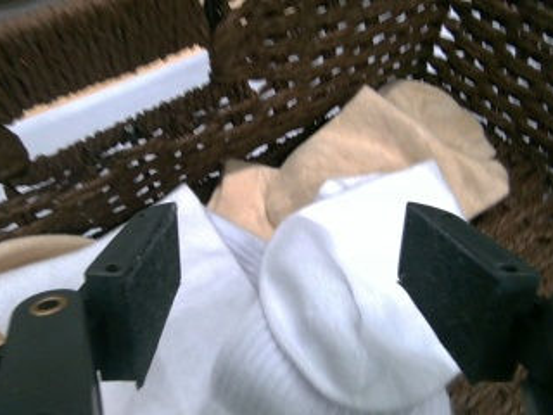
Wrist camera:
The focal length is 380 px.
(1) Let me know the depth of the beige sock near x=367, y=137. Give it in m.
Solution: 0.198 m.
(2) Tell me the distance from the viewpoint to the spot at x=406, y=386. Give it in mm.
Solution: Looks like 106 mm.
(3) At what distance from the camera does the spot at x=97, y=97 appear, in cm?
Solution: Close to 12.9 cm.
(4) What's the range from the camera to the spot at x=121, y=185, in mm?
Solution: That's 156 mm.
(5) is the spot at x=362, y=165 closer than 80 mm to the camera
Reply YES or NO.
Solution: NO
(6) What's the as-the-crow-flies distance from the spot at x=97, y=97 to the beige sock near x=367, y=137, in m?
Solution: Approximately 0.130 m.
